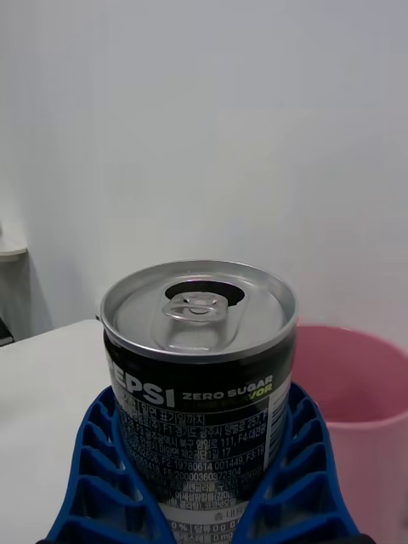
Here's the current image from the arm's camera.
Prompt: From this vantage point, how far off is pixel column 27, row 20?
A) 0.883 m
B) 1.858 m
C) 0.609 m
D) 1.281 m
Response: A

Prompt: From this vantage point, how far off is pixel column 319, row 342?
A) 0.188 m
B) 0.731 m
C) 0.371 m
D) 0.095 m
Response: C

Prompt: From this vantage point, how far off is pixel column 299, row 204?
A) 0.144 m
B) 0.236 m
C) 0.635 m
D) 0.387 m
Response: D

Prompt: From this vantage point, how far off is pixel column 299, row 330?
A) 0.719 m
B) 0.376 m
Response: B

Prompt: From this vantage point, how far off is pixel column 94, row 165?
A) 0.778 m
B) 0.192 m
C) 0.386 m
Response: A

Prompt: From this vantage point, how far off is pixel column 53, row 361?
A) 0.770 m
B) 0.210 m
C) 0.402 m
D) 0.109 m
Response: A

